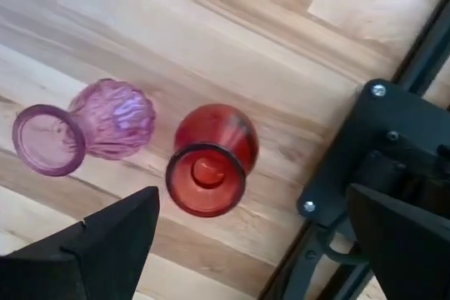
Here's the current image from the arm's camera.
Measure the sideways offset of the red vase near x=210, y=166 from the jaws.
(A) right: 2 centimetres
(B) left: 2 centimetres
(B) left: 2 centimetres
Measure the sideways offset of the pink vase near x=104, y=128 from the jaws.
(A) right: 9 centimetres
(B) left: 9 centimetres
(B) left: 9 centimetres
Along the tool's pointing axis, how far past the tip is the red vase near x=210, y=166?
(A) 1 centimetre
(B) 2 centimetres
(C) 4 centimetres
(C) 4 centimetres
